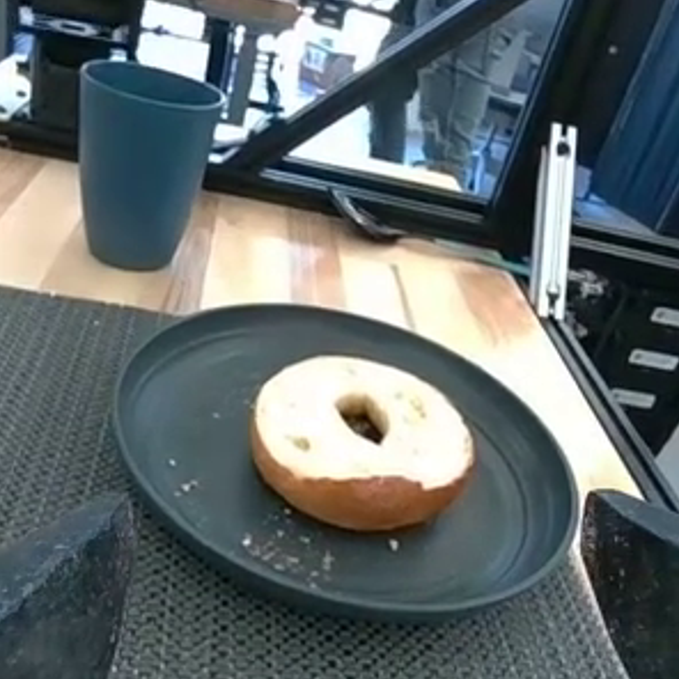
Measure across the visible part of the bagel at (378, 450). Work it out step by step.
True size ≈ 8.9 cm
Opposite edges: (253, 419), (469, 473)
Size in the image = √((469 - 253)² + (473 - 419)²) = 223 px
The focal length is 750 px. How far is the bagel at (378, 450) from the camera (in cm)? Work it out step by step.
Distance from the camera = focal length · true size / size in the image = 750 · 8.9 / 223 = 29.9 cm
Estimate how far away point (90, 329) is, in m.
0.380
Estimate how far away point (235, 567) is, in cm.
24.0
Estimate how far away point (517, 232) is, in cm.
60.0
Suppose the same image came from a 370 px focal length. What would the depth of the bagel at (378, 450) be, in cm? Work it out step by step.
Distance from the camera = focal length · true size / size in the image = 370 · 8.9 / 223 = 14.8 cm
